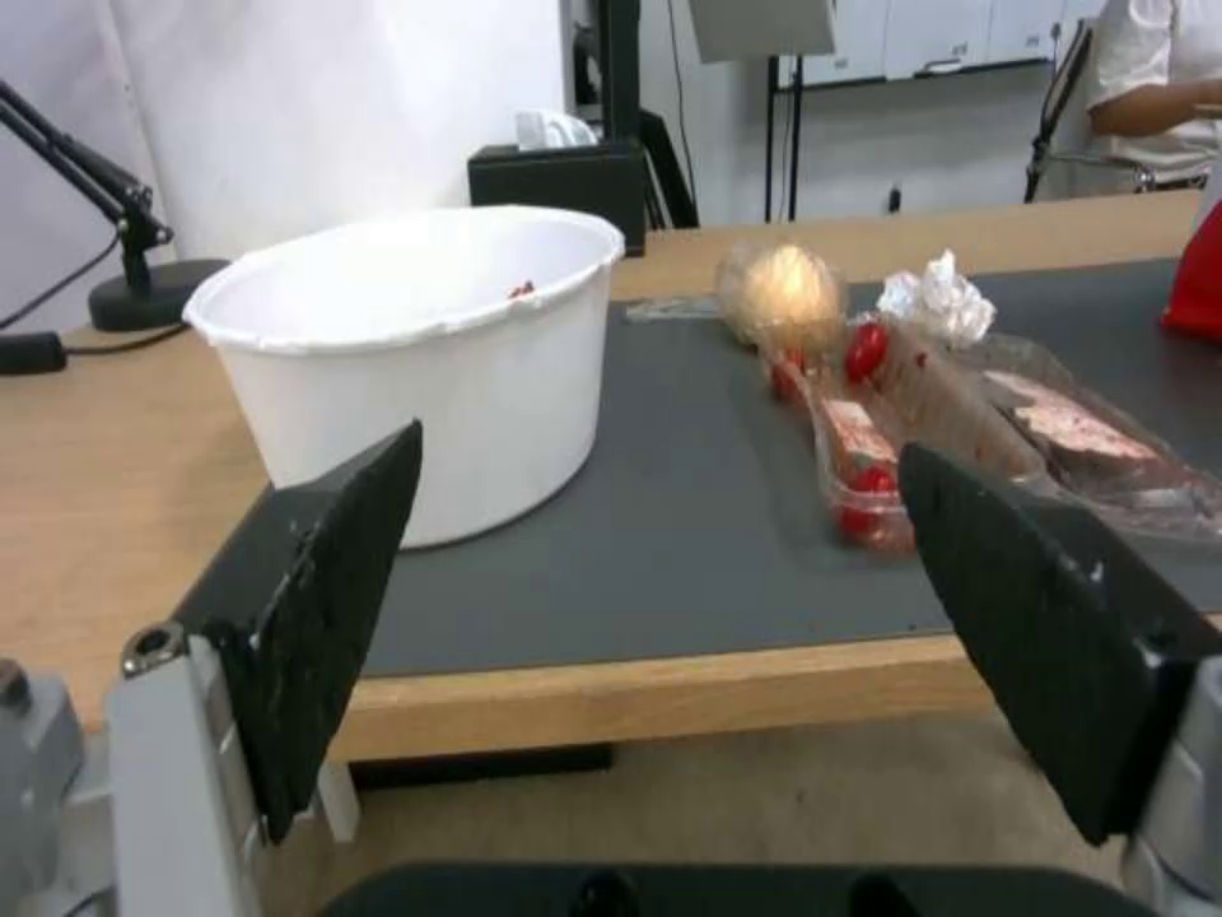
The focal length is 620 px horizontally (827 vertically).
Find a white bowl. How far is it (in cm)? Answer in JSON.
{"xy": [420, 357], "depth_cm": 27.4}
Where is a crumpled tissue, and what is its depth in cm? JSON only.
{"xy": [941, 294], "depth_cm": 45.0}
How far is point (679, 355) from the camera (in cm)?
49.5
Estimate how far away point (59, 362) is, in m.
0.56
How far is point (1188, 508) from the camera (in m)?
0.26
